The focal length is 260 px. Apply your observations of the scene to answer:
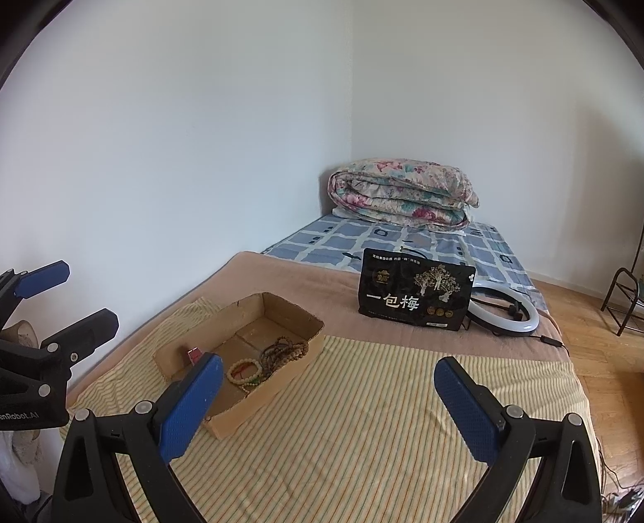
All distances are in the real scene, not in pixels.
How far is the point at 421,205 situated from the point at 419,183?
12.7 cm

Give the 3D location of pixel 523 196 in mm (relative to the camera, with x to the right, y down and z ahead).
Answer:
(1298, -451, 1233)

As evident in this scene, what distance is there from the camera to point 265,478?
222mm

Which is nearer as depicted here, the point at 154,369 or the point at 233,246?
the point at 154,369

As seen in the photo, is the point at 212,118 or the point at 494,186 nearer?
the point at 212,118

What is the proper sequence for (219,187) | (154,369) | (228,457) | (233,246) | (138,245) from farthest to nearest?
(233,246), (219,187), (138,245), (154,369), (228,457)

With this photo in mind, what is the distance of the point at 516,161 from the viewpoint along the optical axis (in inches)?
46.27

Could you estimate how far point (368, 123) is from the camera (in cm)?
148.4

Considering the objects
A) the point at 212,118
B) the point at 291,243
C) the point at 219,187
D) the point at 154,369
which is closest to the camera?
the point at 154,369

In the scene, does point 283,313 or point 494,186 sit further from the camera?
point 494,186

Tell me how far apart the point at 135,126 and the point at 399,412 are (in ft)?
2.36

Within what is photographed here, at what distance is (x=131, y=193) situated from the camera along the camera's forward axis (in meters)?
0.41

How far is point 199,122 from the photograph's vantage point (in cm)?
53.0

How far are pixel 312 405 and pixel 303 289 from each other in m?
0.34

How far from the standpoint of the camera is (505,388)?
1.040ft

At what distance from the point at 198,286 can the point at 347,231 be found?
67.4 centimetres

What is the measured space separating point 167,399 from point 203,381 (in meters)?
0.02

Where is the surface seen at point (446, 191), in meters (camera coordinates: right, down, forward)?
(0.561, -0.326, 1.029)

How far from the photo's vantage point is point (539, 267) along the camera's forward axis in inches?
52.26

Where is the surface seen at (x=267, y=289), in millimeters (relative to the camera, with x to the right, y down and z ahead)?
(-136, 70, 632)

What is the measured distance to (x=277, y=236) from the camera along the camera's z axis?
3.253ft

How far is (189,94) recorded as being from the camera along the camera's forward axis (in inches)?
18.48

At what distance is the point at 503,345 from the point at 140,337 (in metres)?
0.79
